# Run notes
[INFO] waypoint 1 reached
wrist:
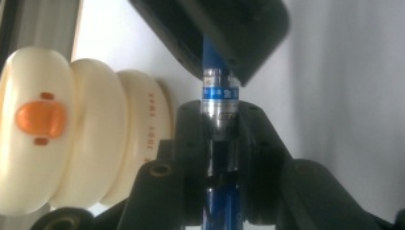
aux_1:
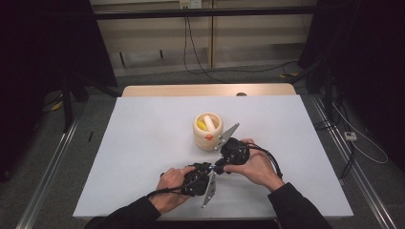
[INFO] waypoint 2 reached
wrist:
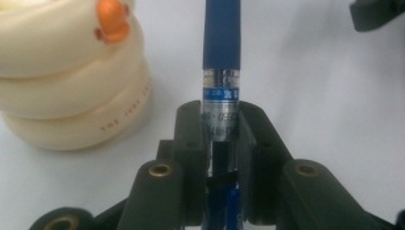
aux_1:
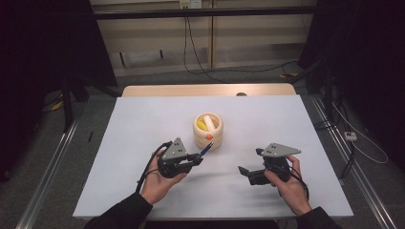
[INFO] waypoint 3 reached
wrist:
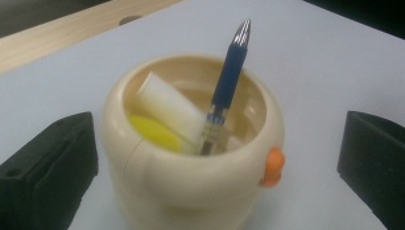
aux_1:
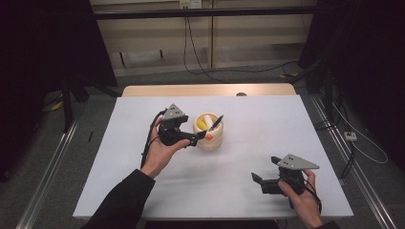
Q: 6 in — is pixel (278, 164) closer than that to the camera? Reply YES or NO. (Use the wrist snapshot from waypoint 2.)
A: YES.
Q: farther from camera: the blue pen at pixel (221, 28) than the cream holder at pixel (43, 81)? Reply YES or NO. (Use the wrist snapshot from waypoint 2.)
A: NO.
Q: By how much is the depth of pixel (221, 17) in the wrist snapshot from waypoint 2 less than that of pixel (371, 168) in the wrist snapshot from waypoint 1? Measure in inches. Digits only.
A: 0.8
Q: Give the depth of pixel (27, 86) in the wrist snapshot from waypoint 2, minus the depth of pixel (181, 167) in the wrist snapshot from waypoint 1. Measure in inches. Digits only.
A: 2.7
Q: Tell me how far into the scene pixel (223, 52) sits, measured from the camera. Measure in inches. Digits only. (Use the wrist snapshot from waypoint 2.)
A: 3.3
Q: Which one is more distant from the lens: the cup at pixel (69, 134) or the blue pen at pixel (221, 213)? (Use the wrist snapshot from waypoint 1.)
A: cup
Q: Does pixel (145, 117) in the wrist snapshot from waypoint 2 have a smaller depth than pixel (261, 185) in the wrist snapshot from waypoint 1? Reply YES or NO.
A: NO.
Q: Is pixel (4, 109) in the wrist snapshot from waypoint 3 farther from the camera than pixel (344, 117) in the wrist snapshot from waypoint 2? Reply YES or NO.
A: YES.
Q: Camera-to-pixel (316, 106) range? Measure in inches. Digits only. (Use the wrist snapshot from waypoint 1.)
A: 4.9
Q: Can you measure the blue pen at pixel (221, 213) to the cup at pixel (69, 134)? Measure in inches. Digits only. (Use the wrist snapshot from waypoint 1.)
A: 4.0
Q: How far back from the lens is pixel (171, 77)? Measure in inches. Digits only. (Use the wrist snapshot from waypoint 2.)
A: 9.2
